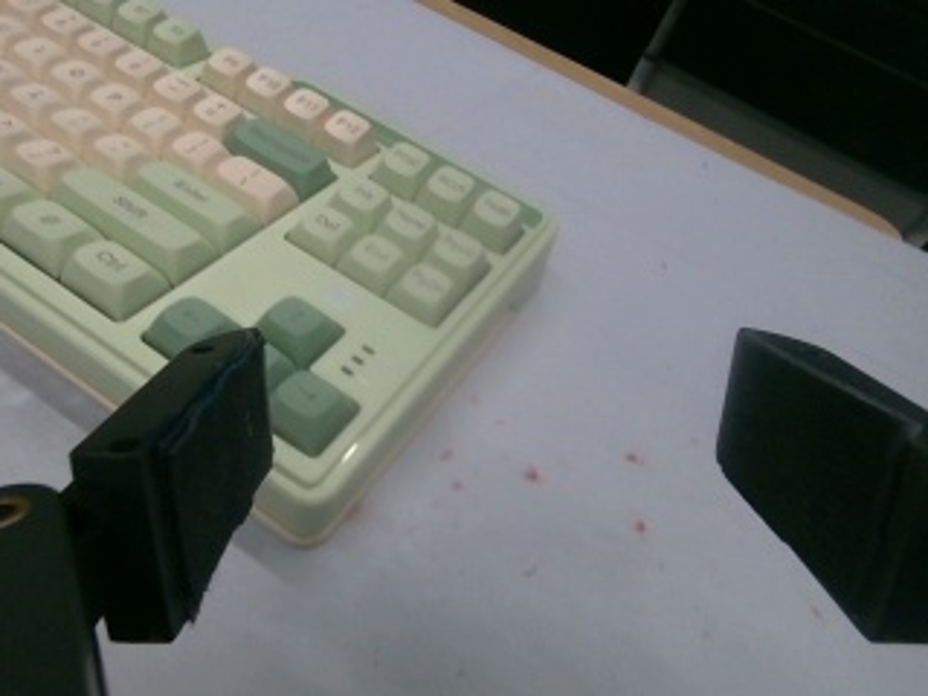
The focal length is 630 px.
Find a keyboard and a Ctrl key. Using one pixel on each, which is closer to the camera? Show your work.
Keyboard: at (137, 189), depth ≈ 19.6 cm
Ctrl key: at (111, 279), depth ≈ 16.5 cm
Comparison: 16.5 < 19.6
Answer: Ctrl key
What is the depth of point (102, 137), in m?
0.202
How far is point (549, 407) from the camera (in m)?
0.218
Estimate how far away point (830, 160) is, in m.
1.467
